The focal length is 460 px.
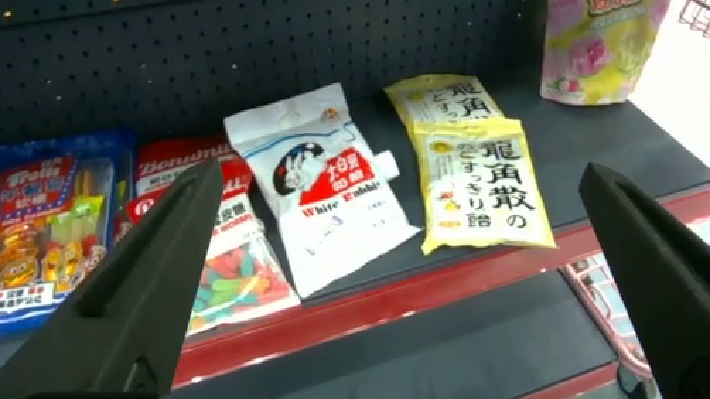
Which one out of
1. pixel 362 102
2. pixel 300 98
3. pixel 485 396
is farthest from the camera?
pixel 485 396

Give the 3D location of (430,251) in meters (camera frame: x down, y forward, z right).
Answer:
(0.051, 0.458, 0.076)

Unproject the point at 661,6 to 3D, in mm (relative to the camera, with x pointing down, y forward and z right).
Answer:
(-244, 567, 386)

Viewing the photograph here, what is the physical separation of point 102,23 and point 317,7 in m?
0.229

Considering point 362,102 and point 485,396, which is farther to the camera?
point 485,396

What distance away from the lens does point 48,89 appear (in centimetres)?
51.4

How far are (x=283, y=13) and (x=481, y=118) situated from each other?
0.881 ft

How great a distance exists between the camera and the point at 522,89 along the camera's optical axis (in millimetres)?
646

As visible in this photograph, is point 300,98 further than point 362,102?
No

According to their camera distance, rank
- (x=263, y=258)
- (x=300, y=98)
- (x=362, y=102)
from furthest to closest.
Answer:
1. (x=362, y=102)
2. (x=300, y=98)
3. (x=263, y=258)

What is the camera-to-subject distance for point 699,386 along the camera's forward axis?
81 mm

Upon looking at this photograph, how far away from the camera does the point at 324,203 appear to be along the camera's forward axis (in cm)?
46.7

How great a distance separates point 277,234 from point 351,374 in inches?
16.02

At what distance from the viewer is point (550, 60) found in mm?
602

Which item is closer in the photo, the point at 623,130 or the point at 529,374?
the point at 623,130

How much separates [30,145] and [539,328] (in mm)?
815

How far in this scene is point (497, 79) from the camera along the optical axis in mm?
661

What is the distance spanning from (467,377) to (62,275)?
2.030 ft

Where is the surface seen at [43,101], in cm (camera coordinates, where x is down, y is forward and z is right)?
(-10.9, 52.0, -34.4)

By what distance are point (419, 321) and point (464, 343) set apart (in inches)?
3.40

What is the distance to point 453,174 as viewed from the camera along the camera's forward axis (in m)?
0.502

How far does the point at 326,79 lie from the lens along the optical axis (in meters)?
0.610

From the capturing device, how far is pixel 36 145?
0.536 metres
